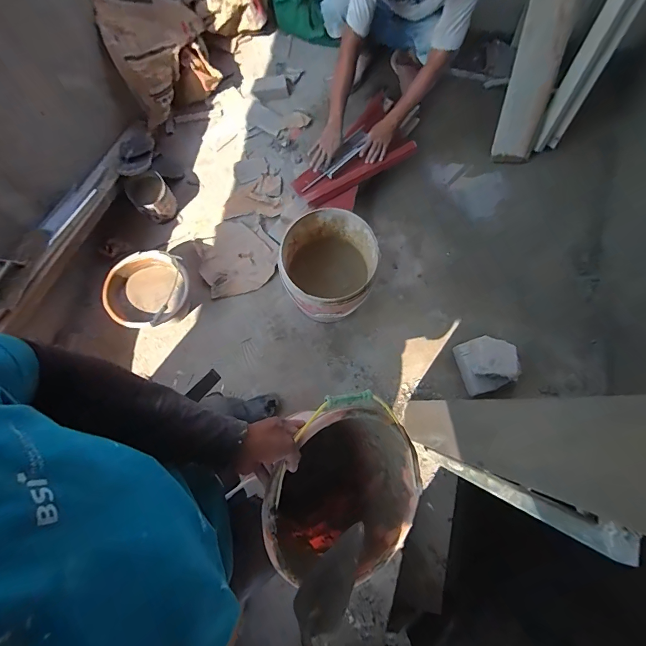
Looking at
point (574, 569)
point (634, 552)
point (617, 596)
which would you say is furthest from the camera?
point (574, 569)

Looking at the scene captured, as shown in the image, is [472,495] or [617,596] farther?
[472,495]

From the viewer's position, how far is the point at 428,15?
1322mm

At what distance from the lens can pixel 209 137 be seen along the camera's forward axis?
1601mm

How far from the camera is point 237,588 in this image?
23.53 inches

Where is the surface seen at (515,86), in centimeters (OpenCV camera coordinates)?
(76.7, -94.1, 149.5)

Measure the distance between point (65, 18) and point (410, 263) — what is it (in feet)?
4.697

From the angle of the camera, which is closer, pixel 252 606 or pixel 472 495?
pixel 252 606

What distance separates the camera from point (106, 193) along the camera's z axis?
134.4 centimetres

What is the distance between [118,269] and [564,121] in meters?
1.847

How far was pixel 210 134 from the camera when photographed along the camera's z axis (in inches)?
63.47

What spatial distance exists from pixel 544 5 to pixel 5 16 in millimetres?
1734

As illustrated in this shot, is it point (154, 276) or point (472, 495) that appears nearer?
point (154, 276)

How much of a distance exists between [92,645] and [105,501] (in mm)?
80

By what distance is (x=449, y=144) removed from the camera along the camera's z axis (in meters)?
1.580

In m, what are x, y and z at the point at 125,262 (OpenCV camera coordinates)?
(-0.691, -0.210, 1.298)

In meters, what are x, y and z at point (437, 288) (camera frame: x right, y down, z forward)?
(0.469, -0.142, 1.524)

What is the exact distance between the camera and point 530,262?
4.827 ft

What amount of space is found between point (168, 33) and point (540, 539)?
2.541 m

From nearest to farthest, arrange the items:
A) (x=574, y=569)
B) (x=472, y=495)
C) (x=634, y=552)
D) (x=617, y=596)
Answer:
1. (x=634, y=552)
2. (x=617, y=596)
3. (x=574, y=569)
4. (x=472, y=495)

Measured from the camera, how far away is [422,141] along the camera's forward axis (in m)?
1.577

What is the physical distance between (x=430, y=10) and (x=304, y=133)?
620 millimetres

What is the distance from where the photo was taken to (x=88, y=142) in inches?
55.70
